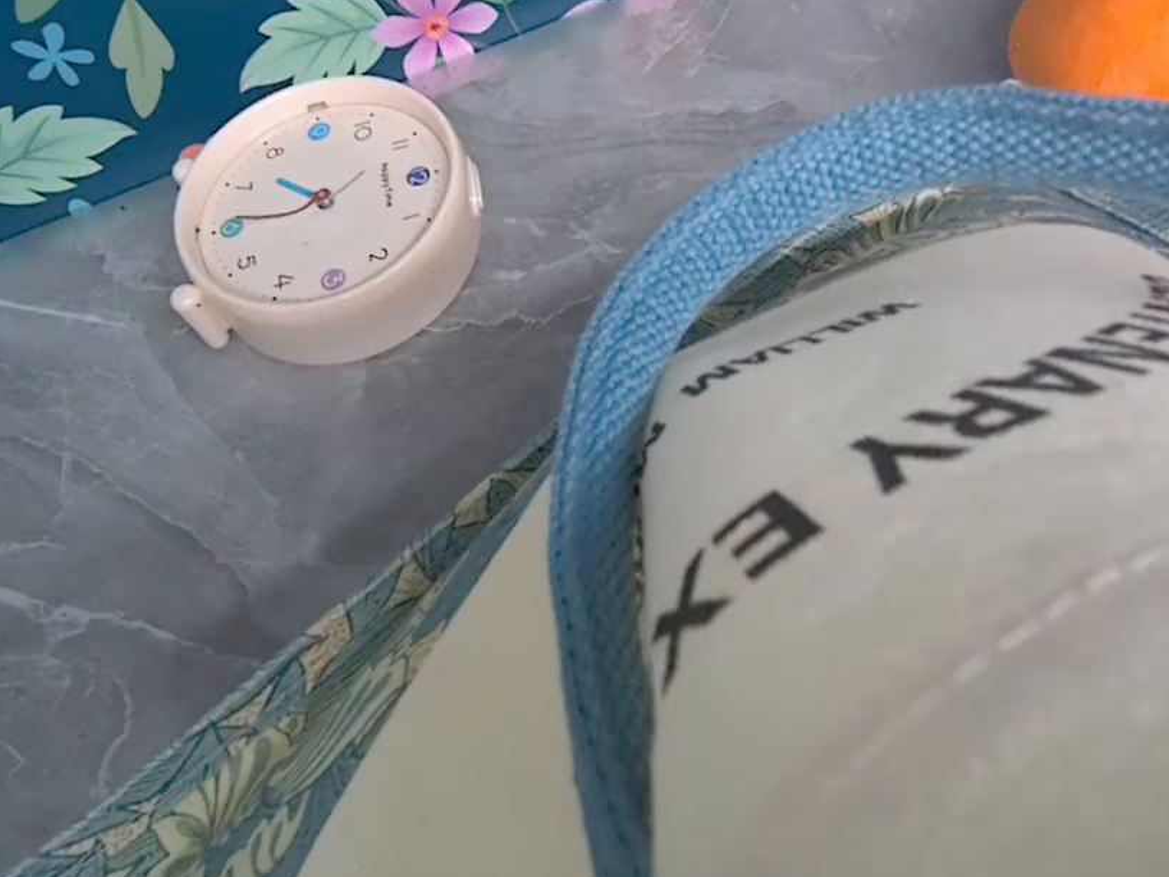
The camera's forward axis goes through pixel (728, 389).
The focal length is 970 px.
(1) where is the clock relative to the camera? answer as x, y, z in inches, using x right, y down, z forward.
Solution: (-6.0, -3.4, 16.6)
